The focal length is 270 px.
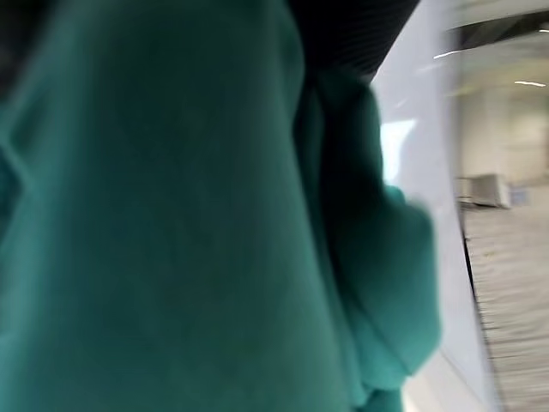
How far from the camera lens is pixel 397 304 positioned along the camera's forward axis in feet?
0.24

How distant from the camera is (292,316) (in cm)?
6.5

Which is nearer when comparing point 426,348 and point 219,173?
point 219,173

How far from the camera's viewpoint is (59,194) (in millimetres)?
56

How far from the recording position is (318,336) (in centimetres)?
6.9

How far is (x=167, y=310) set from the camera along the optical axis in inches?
2.56

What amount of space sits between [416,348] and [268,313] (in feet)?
0.16

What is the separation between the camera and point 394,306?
74 millimetres

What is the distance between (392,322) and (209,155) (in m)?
0.07

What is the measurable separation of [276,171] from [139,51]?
39mm

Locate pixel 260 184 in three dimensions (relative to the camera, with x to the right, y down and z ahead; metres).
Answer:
(0.000, -0.008, 0.064)

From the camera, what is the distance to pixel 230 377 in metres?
0.07

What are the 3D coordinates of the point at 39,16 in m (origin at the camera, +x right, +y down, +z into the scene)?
(-0.061, -0.056, 0.073)

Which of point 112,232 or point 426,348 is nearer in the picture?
point 112,232

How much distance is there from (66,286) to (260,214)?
4.2 cm

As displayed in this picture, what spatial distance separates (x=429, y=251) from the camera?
0.251 feet

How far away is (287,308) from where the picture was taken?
65 mm

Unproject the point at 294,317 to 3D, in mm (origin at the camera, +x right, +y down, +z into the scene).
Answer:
(8, 24, 66)

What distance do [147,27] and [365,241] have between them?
74 mm

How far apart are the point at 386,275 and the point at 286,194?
35 mm
